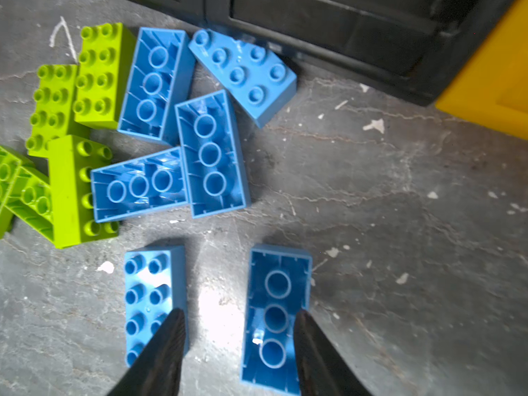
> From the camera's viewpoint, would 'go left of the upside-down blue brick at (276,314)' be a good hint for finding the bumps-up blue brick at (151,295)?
yes
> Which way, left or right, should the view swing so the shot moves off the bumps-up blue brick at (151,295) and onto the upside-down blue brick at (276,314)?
right
